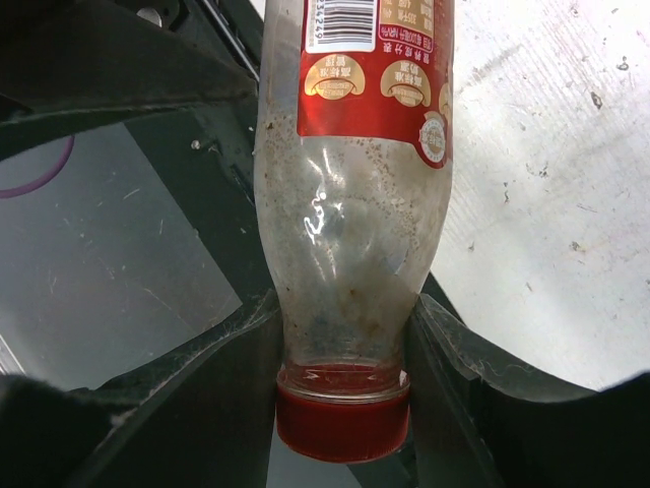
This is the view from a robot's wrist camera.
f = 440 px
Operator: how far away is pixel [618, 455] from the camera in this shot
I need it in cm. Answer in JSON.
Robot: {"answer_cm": 3.6}
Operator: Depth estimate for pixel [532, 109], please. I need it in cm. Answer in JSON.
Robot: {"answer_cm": 28.4}
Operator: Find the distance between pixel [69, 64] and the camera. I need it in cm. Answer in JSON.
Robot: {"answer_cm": 15.8}
